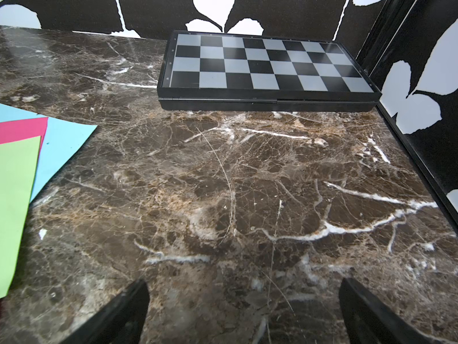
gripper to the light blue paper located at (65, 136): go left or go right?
left
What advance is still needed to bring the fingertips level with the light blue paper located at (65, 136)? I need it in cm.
13
